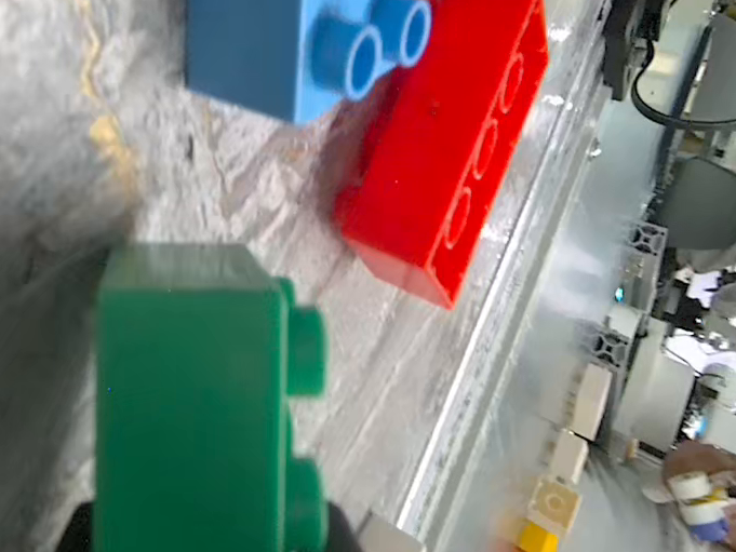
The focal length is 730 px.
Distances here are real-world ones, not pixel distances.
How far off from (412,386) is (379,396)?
0.031 meters

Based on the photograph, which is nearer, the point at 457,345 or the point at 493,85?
the point at 493,85

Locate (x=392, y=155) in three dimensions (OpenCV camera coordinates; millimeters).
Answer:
(4, -24, 154)

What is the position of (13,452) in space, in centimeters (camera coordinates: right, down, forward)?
(-4.6, 2.1, 9.1)

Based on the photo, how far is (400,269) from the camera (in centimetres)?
15.4

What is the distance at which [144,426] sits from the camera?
75 mm

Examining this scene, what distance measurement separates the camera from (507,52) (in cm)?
15.4

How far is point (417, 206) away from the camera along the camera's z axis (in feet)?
0.493

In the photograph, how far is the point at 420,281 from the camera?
15.8cm

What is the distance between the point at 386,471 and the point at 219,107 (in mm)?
176

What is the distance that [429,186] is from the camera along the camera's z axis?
15.0cm

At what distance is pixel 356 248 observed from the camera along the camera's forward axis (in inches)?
6.19

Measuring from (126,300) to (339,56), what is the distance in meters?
0.038

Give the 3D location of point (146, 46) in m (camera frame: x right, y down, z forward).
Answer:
(-0.028, -0.027, 0.086)

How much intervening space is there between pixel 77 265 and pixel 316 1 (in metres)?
0.043

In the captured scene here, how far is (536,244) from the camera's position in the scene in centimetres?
36.5

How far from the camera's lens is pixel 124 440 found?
0.074 m

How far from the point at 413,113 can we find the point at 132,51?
3.20 inches
